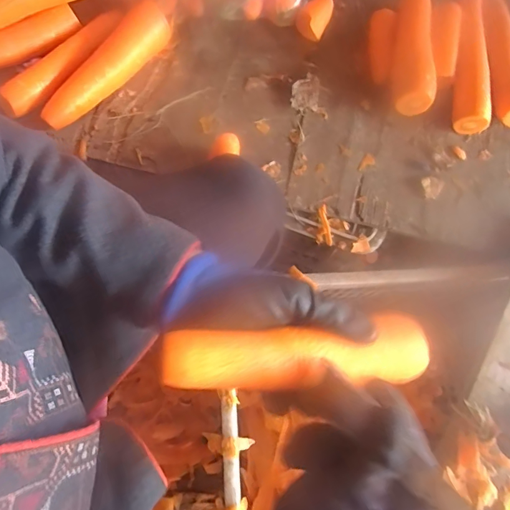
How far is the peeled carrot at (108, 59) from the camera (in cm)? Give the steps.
Endpoints: (164, 12), (50, 126)
Physical size ~ 22.3 cm
Size in the image = sqrt((164 - 50)**2 + (126 - 12)**2) = 161 px
Focal length ~ 390 px
Distance from the camera = focal length * physical size / size in the image = 390 * 22.3 / 161 = 54.0 cm
